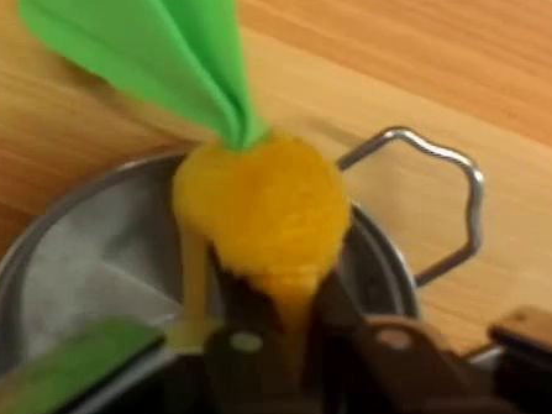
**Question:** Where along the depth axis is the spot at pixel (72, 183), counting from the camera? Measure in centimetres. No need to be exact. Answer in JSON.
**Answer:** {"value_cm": 22}

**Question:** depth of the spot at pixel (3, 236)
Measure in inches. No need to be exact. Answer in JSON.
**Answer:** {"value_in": 9}

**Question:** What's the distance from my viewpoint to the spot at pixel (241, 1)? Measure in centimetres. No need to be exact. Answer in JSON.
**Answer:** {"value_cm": 21}

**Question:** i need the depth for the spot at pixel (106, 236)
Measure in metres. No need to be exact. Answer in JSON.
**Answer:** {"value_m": 0.21}

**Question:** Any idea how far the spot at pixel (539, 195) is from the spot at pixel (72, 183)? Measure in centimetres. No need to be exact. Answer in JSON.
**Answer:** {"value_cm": 12}

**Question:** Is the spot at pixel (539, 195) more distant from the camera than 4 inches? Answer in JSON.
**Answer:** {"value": true}

